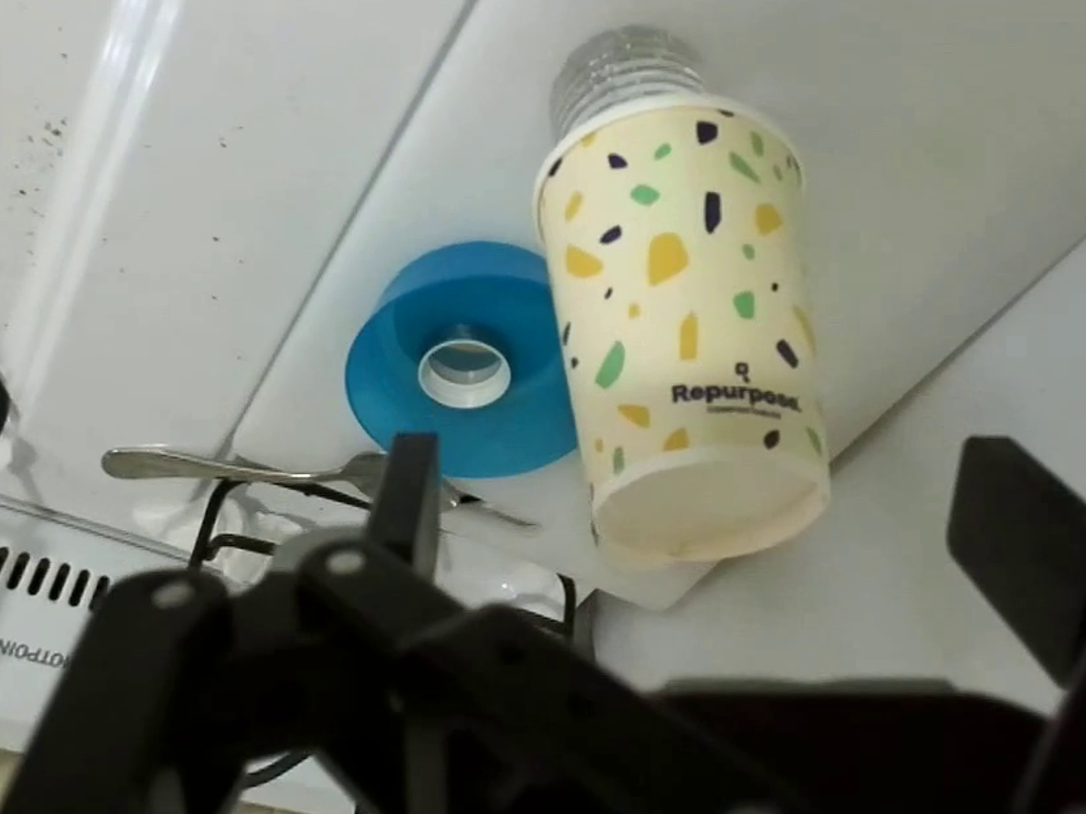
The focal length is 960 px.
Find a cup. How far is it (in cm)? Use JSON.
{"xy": [669, 179], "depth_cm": 26.7}
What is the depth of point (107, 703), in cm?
9.0
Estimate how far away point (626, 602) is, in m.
0.675
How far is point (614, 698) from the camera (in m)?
0.086
